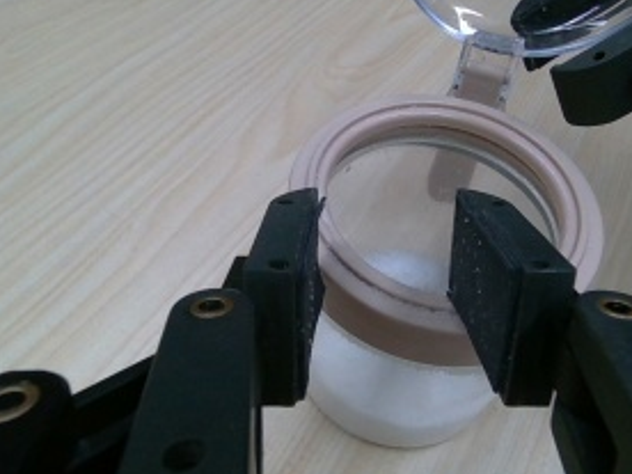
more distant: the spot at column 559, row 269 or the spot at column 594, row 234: spot at column 594, row 234
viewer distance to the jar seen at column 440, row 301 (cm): 10.0
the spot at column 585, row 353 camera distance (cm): 6.7
